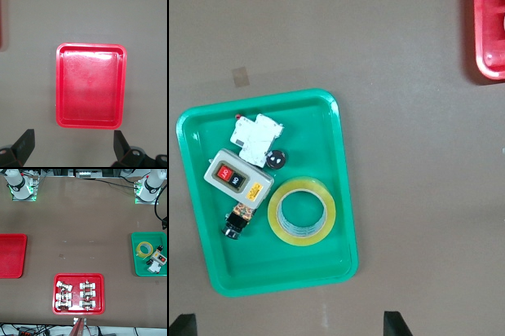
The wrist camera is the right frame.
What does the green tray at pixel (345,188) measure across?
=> I'd estimate 26.4cm.
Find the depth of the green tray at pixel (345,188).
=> Approximately 52.7cm.
